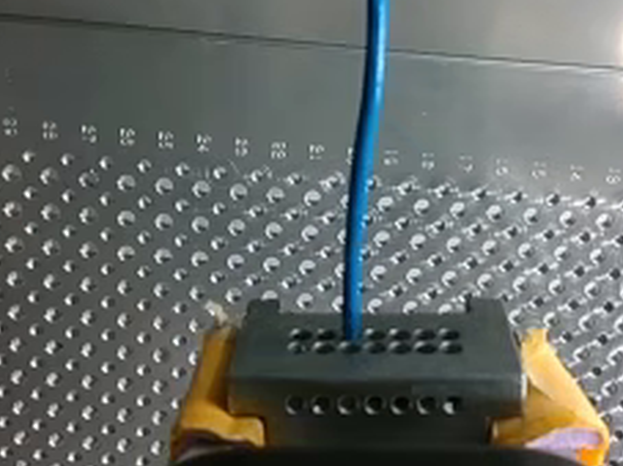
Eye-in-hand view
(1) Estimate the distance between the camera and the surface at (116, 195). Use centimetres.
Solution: 45.2 centimeters.
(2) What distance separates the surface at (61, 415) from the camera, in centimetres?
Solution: 49.3 centimeters.
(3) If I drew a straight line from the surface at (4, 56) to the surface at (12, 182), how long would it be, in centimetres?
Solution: 6.6 centimeters.
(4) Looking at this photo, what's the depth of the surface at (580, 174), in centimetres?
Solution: 43.6 centimeters.
